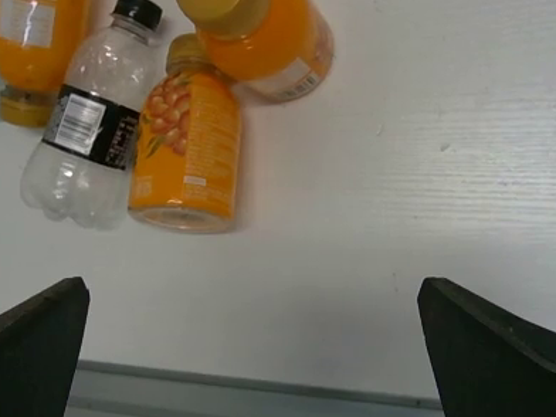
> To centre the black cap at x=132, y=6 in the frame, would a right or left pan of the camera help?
Left.
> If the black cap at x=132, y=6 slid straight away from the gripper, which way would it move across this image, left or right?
Left.
